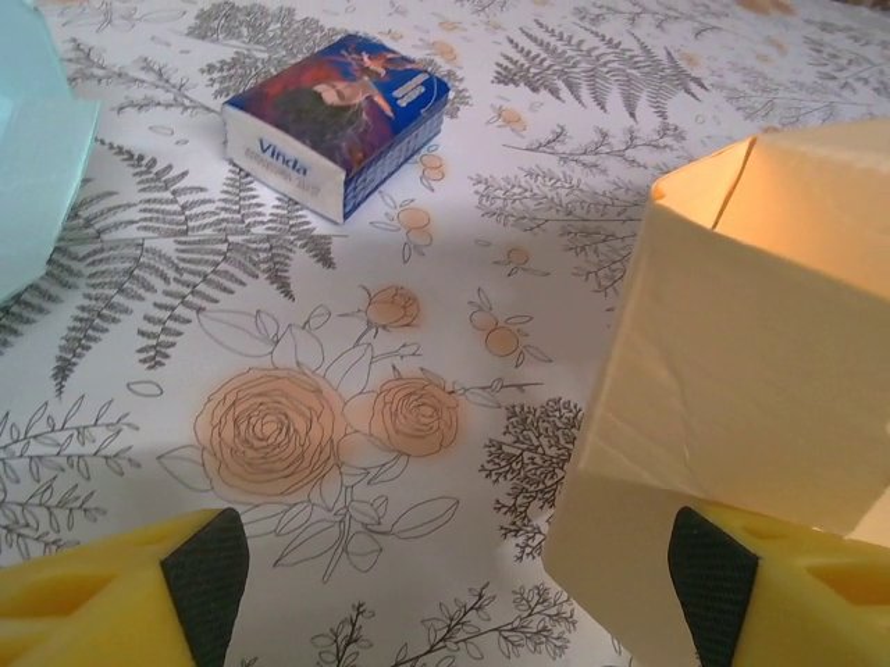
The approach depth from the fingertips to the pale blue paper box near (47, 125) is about 8.1 cm.
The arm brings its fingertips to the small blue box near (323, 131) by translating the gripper 4.5 cm to the left, 5.4 cm up and 12.3 cm forward.
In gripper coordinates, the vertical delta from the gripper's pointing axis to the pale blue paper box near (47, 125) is 6.0 cm up.
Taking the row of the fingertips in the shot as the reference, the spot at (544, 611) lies below it.
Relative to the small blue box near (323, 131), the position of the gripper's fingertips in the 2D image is lower.
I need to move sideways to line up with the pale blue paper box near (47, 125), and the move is 10.8 cm to the left.
